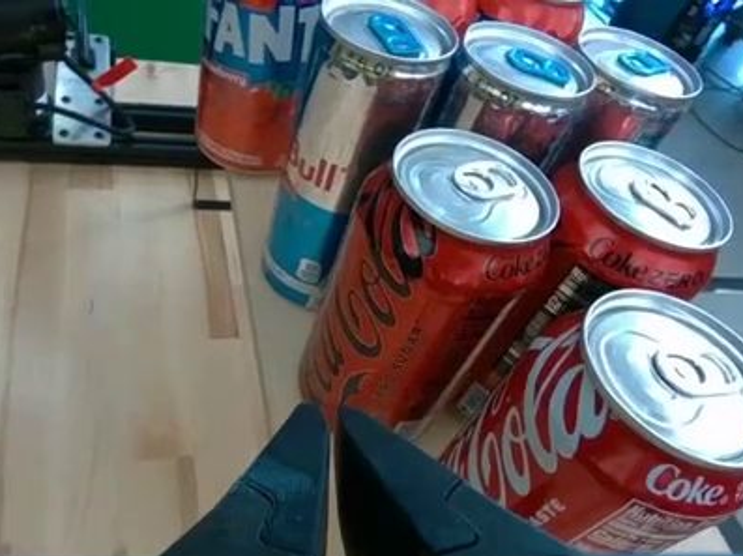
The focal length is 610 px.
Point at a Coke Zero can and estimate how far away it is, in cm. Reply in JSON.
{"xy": [644, 233], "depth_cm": 18.9}
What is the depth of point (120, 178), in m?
0.55
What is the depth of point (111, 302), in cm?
46.7
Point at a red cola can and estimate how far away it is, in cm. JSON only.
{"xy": [444, 253], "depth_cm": 17.5}
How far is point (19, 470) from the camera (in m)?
0.38
